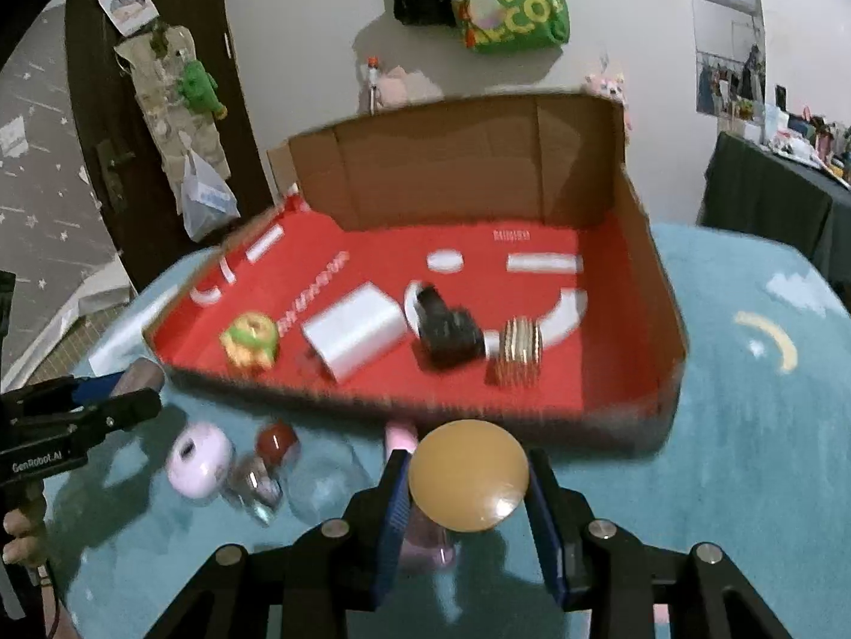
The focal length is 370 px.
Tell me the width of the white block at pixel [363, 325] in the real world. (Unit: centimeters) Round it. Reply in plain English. The white block at pixel [363, 325] is roughly 6 centimeters across.
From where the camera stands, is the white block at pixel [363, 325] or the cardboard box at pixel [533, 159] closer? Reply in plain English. Between the white block at pixel [363, 325] and the cardboard box at pixel [533, 159], the one closer to the camera is the white block.
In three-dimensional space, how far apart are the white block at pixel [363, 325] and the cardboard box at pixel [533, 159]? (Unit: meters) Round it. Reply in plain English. distance from the white block at pixel [363, 325] to the cardboard box at pixel [533, 159] is roughly 0.23 meters
